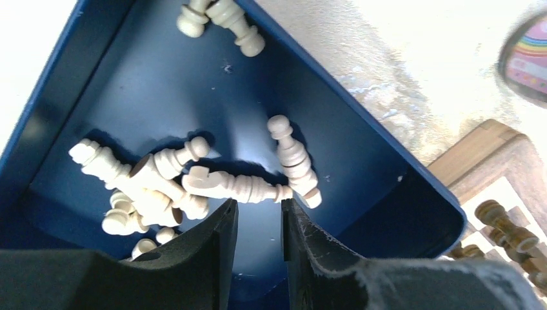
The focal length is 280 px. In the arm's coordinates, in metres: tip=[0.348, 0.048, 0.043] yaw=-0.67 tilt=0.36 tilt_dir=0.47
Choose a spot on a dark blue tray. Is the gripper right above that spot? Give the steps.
Dark blue tray: pixel (143, 87)
Where the gripper would land: (259, 186)
Gap right in the image: about -0.055 m
Gap up in the image: about 0.058 m
Image right, in the arm's axes = (cos(yaw), sin(yaw)) = (cos(-0.67), sin(-0.67)) = (0.784, -0.621)
Image up, in the arm's axes = (-sin(yaw), cos(yaw)) = (0.621, 0.784)
Move = gap right * image right + gap up * image up = -0.055 * (0.784, -0.621) + 0.058 * (0.621, 0.784) = (-0.007, 0.080) m
Goal = tip + move = (0.348, 0.048) + (-0.007, 0.080) = (0.341, 0.128) m
Distance to move = sqrt((-0.007)^2 + 0.080^2) = 0.080 m
Lined up (within 0.02 m)? 0.080 >= 0.02, so no
